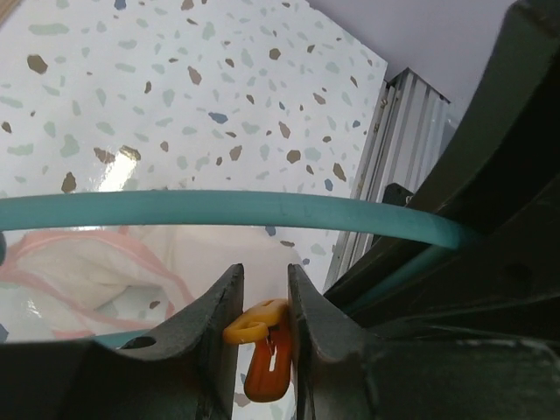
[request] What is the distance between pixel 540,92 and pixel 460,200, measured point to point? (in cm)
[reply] Best guess: 3 centimeters.
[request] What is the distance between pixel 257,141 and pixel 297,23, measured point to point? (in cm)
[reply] Best guess: 19 centimeters.
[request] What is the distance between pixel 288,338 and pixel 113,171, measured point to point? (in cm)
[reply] Best guess: 28 centimeters.
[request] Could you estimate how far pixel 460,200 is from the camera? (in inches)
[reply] Around 4 inches.
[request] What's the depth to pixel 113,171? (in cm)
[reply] Around 32 centimeters.
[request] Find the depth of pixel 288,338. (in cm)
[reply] Maybe 11 centimeters.
